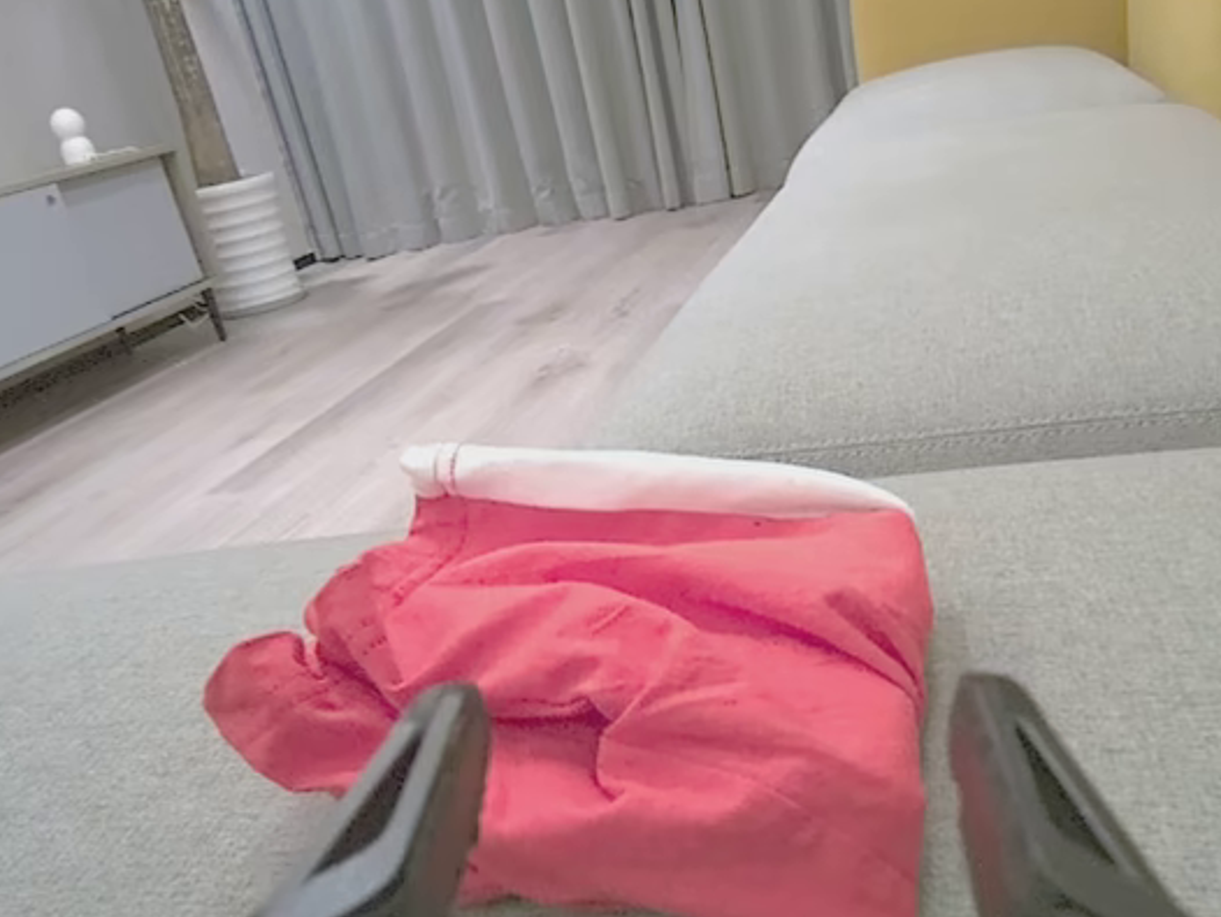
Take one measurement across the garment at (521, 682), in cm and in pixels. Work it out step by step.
Actual size ≈ 15.2 cm
Opposite edges: (226, 657), (920, 716)
Apparent size = √((920 − 226)² + (716 − 657)²) = 697 px
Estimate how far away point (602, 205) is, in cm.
376.5
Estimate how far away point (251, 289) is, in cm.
328.4
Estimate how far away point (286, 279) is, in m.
3.348
